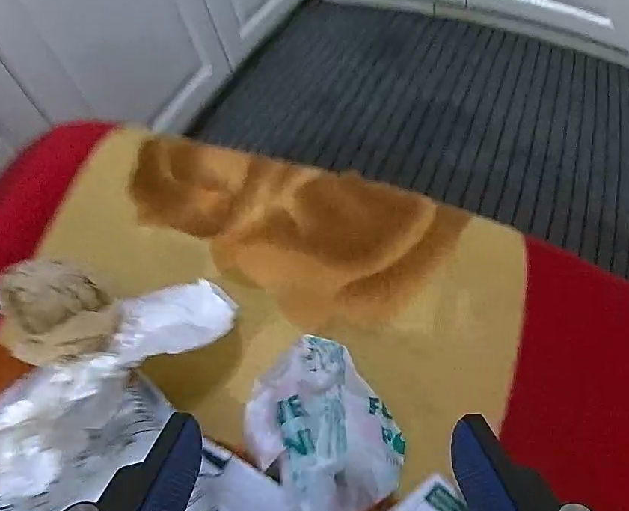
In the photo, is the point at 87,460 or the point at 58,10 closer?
the point at 87,460

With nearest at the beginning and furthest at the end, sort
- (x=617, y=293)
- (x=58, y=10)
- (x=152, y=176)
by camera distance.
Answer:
1. (x=617, y=293)
2. (x=152, y=176)
3. (x=58, y=10)

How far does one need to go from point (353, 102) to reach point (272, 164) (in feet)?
2.75

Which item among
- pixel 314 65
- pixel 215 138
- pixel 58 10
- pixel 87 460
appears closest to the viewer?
pixel 87 460

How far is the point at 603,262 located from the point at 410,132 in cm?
46.7

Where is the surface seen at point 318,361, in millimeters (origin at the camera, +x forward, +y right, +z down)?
(152, 1, 36)

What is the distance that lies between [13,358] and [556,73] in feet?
3.95

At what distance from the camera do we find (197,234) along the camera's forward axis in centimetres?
21.9

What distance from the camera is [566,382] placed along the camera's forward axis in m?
0.15

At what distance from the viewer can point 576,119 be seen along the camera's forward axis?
0.90m

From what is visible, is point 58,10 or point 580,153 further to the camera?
point 580,153

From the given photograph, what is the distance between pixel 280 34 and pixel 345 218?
1.18 metres

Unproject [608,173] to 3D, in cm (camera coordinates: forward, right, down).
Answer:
(81.0, 60.6, -18.7)

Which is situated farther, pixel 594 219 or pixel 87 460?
pixel 594 219

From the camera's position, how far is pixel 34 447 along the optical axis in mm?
122

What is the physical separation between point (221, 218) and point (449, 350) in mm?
122

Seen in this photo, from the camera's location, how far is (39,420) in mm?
128

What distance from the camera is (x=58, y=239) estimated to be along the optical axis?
0.24m

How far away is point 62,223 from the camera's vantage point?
0.814 feet

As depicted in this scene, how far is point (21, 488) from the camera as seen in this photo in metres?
0.11

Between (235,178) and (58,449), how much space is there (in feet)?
0.51

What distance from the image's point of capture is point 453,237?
194mm

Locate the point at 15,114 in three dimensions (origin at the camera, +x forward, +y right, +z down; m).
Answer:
(0.576, -0.453, -0.229)
